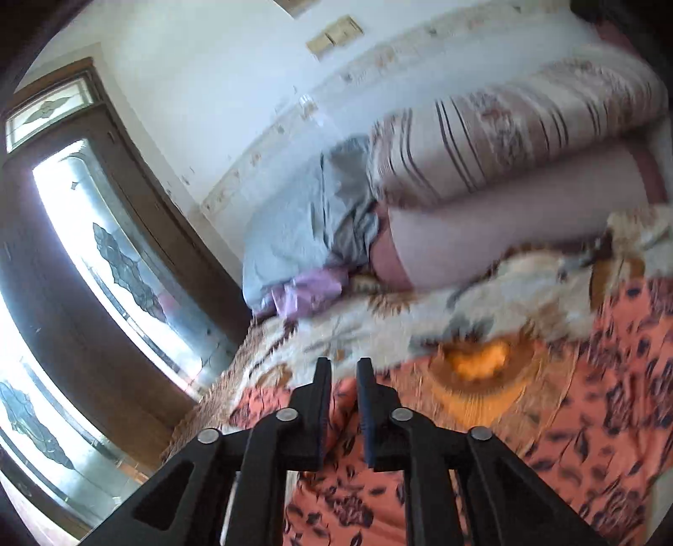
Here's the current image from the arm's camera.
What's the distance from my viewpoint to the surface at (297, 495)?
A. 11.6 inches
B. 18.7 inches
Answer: A
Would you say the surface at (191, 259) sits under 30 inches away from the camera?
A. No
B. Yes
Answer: A
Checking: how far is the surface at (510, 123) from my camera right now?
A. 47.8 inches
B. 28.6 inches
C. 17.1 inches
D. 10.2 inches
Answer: D
